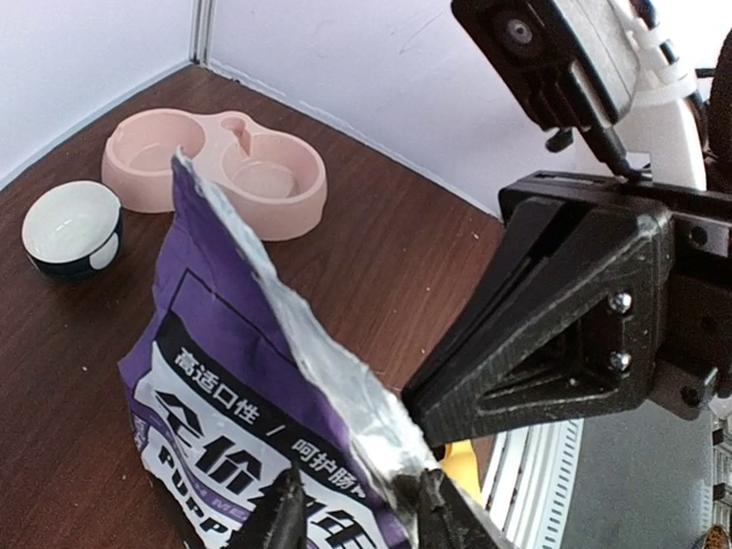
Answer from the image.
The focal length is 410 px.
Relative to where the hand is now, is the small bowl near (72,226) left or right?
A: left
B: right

A

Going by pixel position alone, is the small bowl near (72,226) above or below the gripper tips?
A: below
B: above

B

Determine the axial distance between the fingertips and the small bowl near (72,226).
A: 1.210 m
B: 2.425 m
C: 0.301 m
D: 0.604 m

C

